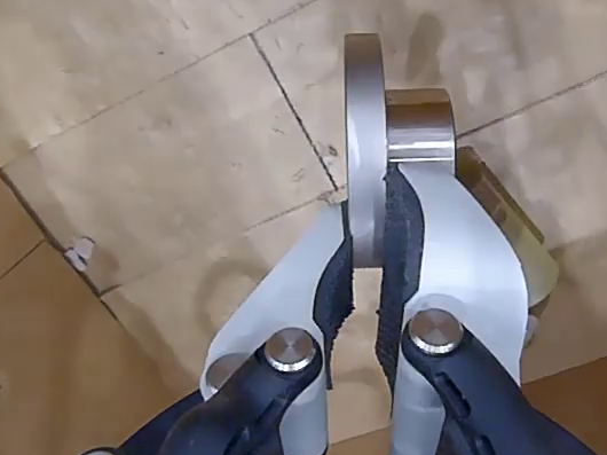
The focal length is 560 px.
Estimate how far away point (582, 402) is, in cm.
21.1
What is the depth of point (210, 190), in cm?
19.9
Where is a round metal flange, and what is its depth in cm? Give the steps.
Position in the image: (363, 48)
Endpoints: (364, 34), (368, 267)
Span in the image = sqrt((368 - 364)^2 + (267 - 34)^2) = 233 px
True span: about 4.9 cm
Depth = focal length * true span / span in the image = 560 * 4.9 / 233 = 11.8 cm
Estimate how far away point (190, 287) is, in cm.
21.5
